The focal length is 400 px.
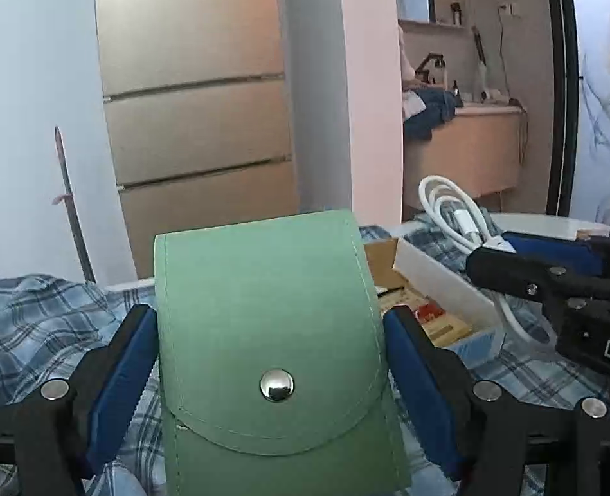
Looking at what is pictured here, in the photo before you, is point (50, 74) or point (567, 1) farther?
point (567, 1)

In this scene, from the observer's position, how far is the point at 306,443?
0.10 metres

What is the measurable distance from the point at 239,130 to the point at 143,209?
0.35 metres

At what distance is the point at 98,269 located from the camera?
1.52 meters

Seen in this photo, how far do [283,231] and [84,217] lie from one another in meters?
1.56

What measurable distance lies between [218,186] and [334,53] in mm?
639

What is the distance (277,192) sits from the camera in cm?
118.7

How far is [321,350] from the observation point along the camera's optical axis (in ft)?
0.37

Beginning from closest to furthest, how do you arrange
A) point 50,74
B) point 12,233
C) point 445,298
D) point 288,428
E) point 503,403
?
point 503,403 → point 288,428 → point 445,298 → point 50,74 → point 12,233

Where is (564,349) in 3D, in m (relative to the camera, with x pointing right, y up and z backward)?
(0.084, -0.035, -0.105)

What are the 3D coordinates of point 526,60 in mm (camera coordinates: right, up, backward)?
(1221, 962, -1712)

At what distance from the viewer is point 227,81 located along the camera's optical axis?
1.01 meters

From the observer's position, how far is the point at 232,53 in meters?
0.98

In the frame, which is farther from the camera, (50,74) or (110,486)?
(50,74)

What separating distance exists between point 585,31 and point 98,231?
2.50m

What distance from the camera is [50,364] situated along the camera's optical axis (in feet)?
0.88

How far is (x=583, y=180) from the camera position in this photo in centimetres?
168.5
